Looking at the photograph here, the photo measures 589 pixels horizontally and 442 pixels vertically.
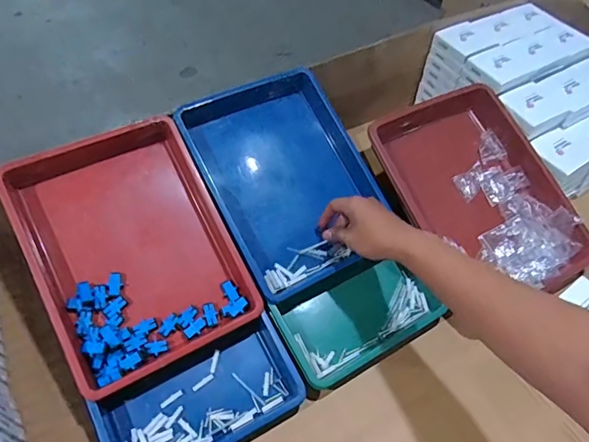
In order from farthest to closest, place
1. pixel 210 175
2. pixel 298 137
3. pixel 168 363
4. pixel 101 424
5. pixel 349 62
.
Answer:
pixel 349 62 → pixel 298 137 → pixel 210 175 → pixel 168 363 → pixel 101 424

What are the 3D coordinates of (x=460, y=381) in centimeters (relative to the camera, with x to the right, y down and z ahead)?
(22.6, 21.9, 61.7)

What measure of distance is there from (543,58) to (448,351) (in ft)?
1.810

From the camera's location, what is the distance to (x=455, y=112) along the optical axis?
2.631 ft

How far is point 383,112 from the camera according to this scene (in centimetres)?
95.4

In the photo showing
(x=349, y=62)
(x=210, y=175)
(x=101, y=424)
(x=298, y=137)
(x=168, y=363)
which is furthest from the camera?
(x=349, y=62)

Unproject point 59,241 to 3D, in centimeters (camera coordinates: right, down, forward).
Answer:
(-31.0, 2.7, 59.8)

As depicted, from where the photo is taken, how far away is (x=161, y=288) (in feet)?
2.004

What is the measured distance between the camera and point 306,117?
2.433ft

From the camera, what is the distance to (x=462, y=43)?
828 millimetres

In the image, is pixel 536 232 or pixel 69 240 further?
pixel 536 232

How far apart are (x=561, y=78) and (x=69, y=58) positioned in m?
2.366

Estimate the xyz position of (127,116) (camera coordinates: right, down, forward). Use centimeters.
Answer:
(-74.4, -46.9, 202.4)

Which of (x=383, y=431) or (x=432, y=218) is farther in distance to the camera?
(x=432, y=218)

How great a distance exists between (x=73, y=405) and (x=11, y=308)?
7.28 inches

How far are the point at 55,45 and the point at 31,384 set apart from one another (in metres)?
2.371

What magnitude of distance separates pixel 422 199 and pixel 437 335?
8.89 inches

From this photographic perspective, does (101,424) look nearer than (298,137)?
Yes

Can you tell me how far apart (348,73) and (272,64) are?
1977 mm

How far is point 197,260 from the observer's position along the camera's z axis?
2.071ft

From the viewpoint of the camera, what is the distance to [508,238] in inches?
28.44

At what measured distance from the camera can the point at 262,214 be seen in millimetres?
681

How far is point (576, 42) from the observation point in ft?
2.746
